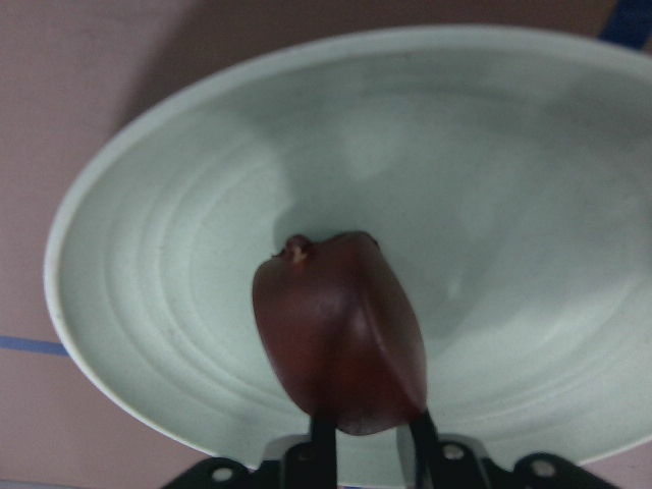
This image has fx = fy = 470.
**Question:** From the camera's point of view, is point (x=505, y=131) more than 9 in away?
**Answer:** no

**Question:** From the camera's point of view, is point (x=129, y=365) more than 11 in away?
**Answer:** no

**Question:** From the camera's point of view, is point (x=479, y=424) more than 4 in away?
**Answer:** yes

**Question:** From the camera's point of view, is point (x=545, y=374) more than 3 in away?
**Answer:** yes

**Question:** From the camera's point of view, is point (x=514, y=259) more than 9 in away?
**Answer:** no

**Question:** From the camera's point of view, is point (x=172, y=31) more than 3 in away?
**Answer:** yes

